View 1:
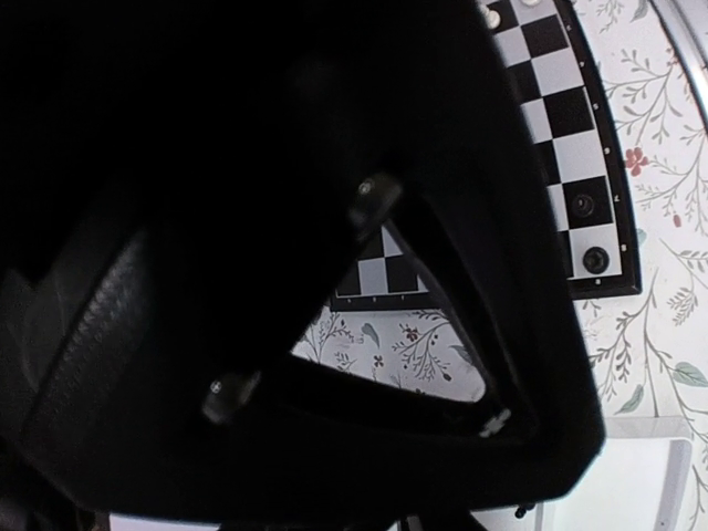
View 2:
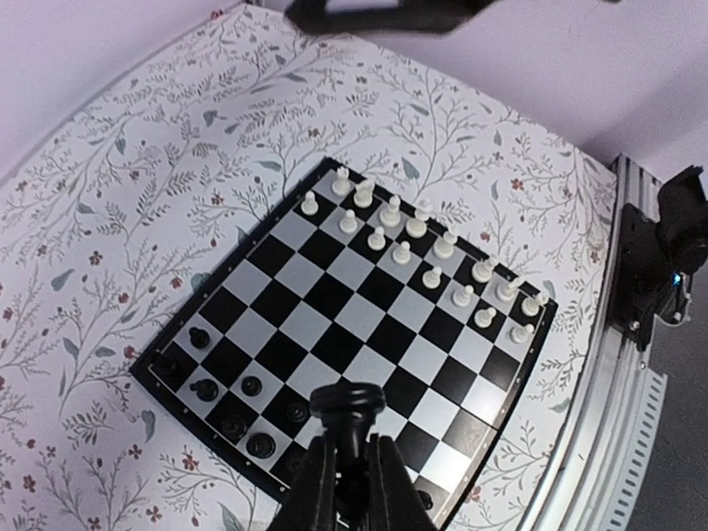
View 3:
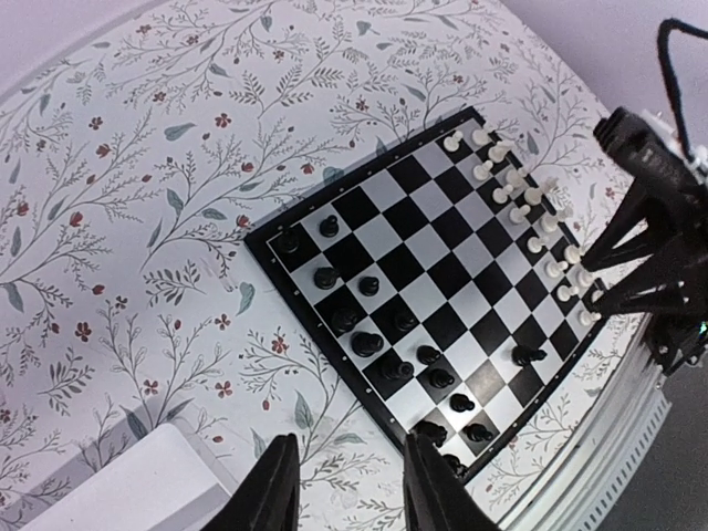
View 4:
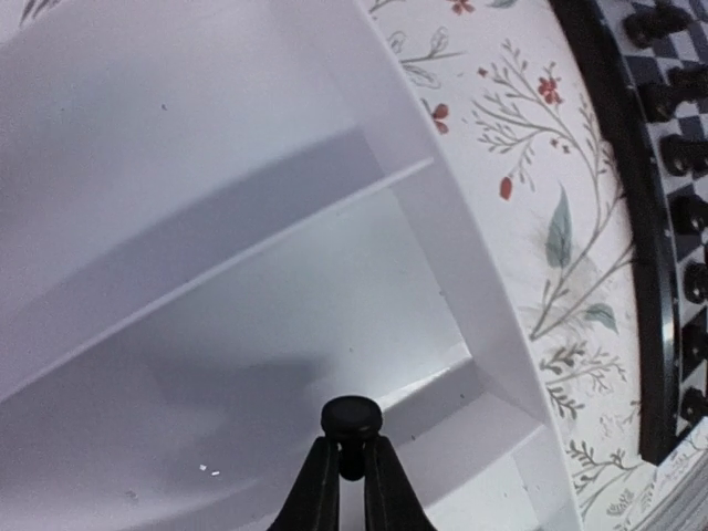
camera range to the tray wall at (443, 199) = 12cm
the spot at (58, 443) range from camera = 9cm
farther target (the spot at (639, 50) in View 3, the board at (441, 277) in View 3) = the spot at (639, 50) in View 3
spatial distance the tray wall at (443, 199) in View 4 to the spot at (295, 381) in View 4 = 7cm
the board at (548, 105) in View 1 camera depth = 22cm
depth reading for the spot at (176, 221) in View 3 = 31cm
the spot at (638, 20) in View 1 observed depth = 18cm
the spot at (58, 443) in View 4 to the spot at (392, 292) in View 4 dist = 13cm
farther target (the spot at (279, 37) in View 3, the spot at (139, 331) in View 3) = the spot at (279, 37) in View 3
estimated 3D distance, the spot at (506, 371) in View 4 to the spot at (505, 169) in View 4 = 7cm
